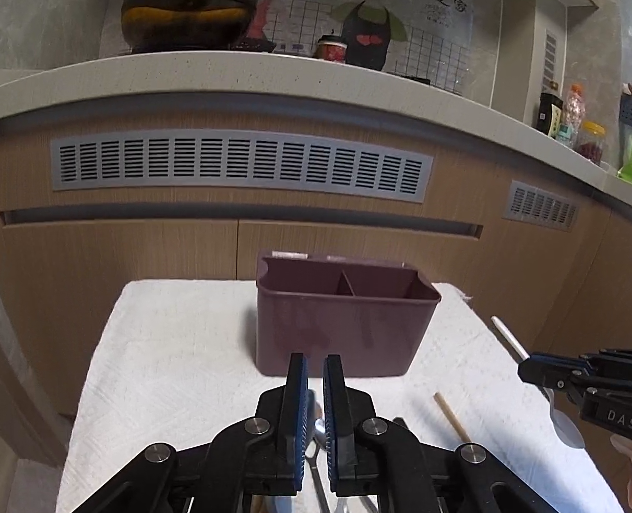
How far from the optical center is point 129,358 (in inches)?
11.78

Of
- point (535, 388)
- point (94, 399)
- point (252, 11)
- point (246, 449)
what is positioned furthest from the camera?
point (252, 11)

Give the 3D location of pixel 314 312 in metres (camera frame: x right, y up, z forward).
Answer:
(-0.001, -0.051, 0.293)

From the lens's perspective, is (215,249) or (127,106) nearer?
(127,106)

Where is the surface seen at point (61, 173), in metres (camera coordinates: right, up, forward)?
(-0.377, 0.132, 0.356)

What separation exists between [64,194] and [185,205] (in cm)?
20.2

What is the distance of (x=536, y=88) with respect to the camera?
813mm

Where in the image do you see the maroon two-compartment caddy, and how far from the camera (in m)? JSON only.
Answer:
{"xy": [343, 337], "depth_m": 0.311}

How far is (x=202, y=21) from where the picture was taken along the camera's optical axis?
44.7 cm

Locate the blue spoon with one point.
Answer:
(277,512)

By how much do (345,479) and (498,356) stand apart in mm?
437

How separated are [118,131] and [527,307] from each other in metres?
0.941

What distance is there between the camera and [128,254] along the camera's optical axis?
43.8cm

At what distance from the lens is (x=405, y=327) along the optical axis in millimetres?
317

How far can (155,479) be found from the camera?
0.164ft

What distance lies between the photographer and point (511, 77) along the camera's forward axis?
0.882 metres

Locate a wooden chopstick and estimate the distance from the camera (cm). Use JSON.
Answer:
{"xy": [450, 415], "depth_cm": 29.5}

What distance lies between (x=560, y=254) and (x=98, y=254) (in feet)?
3.252

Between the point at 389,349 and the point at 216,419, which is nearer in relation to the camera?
the point at 216,419

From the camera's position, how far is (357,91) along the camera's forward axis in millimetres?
385
